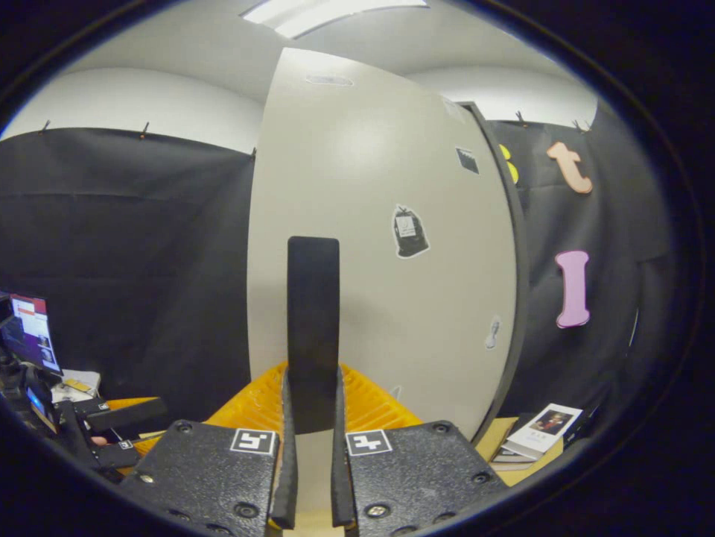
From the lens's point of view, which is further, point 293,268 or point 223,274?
point 223,274

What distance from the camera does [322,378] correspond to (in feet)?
0.407

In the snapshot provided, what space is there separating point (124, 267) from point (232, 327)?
63.5 cm

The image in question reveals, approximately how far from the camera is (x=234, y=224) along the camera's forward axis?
0.974m

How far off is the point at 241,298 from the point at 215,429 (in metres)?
1.078

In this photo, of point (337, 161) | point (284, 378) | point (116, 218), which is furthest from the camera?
point (116, 218)

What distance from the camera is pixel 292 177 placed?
0.166 m

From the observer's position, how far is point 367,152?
19.6 centimetres

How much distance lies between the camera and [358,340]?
176 millimetres

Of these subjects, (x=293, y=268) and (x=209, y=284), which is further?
(x=209, y=284)

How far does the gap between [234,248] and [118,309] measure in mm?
672

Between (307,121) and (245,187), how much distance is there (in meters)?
1.062

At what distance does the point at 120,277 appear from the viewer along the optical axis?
679 mm

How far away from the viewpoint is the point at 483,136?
32.6 cm

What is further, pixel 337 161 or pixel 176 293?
pixel 176 293

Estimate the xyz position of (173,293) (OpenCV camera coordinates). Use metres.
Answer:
(-0.791, 0.122, 0.808)

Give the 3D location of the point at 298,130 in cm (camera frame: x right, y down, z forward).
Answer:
(-4.5, -13.5, 17.0)

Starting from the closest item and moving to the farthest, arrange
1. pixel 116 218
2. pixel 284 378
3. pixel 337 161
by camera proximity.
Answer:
1. pixel 284 378
2. pixel 337 161
3. pixel 116 218

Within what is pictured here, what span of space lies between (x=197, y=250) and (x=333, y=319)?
1036 mm

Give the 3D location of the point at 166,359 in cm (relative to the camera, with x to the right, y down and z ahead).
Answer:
(-80.0, 45.4, 71.3)

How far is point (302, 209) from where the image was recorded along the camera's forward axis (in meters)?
0.167

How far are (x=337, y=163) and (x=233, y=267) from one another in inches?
36.27

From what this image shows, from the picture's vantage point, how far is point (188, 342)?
2.517ft
